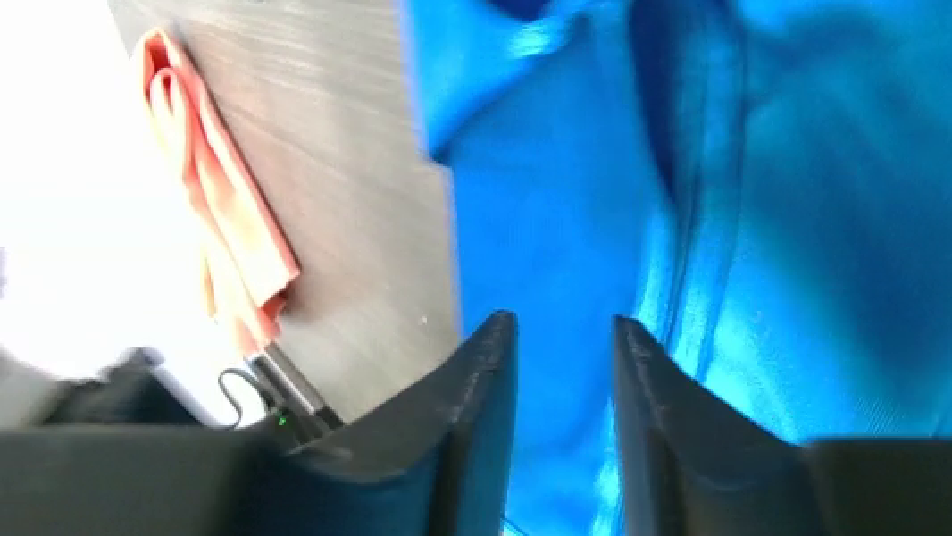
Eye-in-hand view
[INFO] the blue cloth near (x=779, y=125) distance (gripper tips): 0.061 m
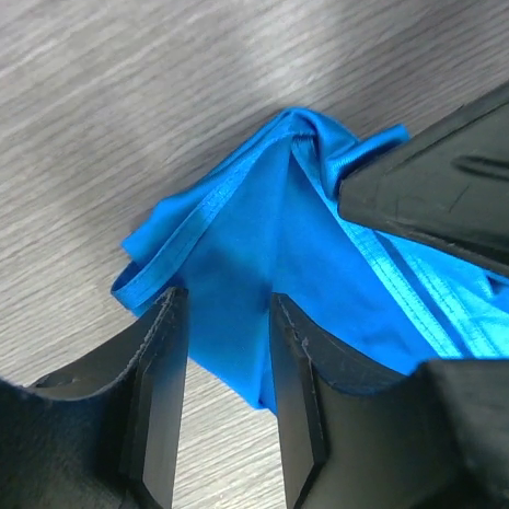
[INFO] the blue cloth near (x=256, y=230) distance (gripper tips): 0.029 m
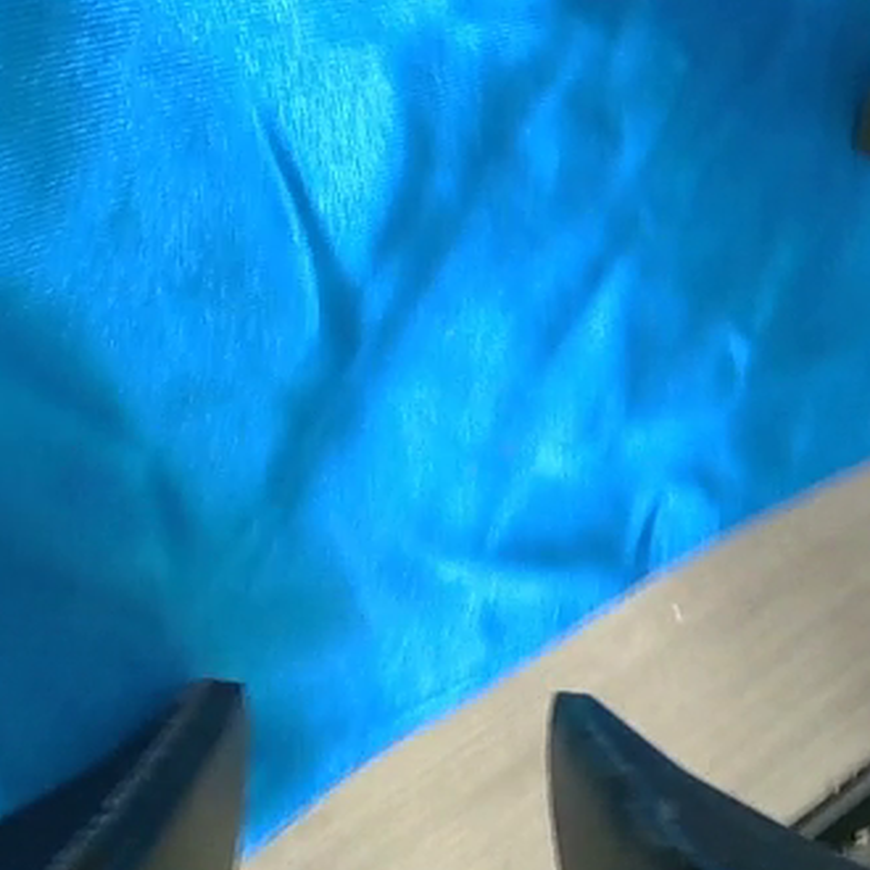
[INFO] the blue cloth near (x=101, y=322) distance (gripper tips): 0.065 m
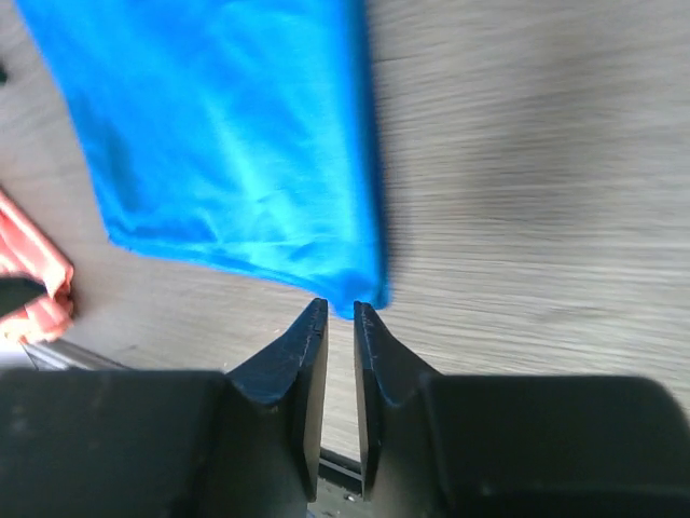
[INFO] the blue cloth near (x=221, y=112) distance (gripper tips): 0.128 m
